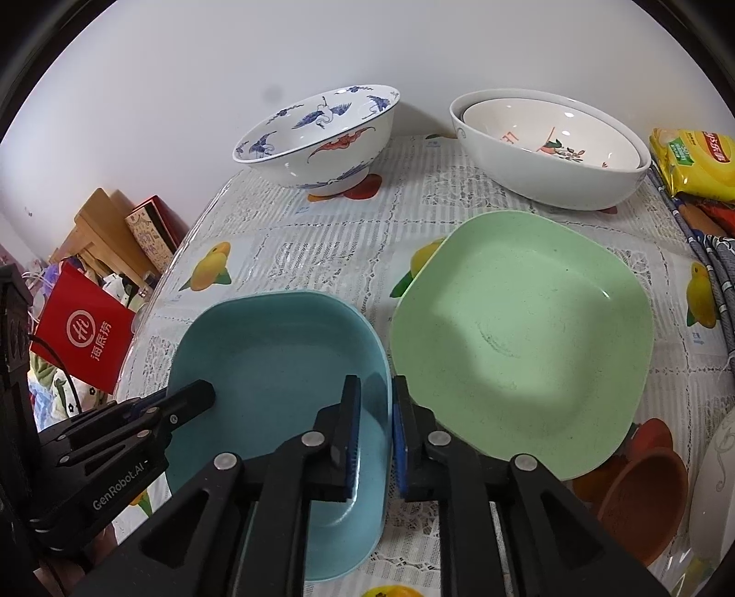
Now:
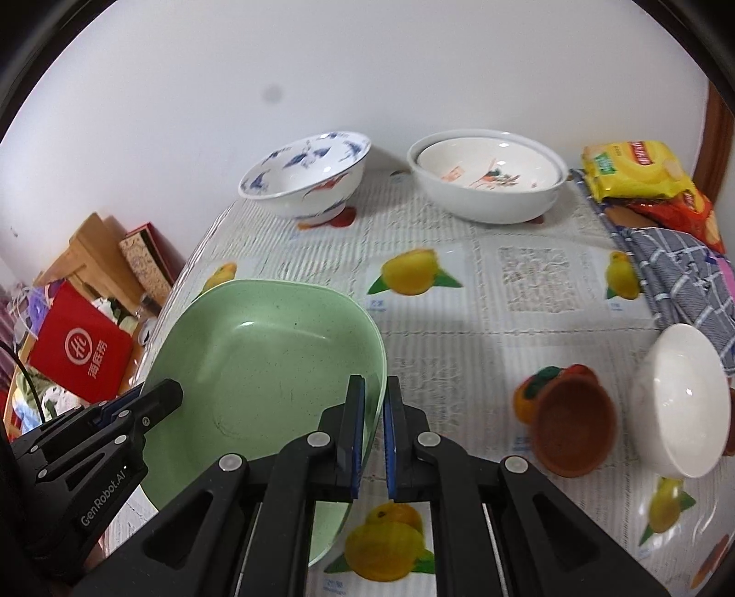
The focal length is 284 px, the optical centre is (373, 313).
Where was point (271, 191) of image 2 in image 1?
[274, 154]
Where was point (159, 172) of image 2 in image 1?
[161, 141]
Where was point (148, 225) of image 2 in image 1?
[154, 198]
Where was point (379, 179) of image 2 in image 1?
[411, 143]
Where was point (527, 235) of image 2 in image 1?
[602, 228]
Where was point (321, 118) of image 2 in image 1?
[341, 67]
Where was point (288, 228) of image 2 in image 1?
[296, 200]
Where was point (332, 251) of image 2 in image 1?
[347, 230]
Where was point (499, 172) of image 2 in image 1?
[560, 145]
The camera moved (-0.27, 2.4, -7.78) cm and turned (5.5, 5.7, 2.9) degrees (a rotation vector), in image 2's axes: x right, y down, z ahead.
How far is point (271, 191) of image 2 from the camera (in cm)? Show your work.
Match in image 1: (274, 154)
Lens distortion: too large to triangulate
Depth ≈ 36.3 cm
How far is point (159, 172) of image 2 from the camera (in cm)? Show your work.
Match in image 1: (161, 141)
Lens distortion: too large to triangulate
Depth ≈ 41.2 cm
